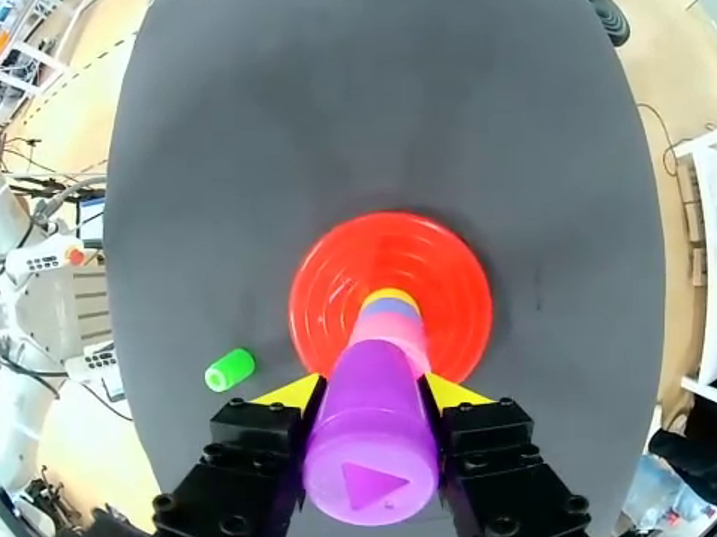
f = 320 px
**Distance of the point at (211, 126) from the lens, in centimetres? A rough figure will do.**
29 centimetres, roughly.

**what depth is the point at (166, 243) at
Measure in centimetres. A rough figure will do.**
30 centimetres.

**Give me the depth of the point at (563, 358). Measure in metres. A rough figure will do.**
The point at (563, 358) sits about 0.25 metres away.

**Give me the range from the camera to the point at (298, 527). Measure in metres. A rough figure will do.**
I'd say 0.29 metres.

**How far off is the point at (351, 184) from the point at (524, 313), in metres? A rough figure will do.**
About 0.19 metres apart.

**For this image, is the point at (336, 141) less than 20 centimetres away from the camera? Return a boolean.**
False

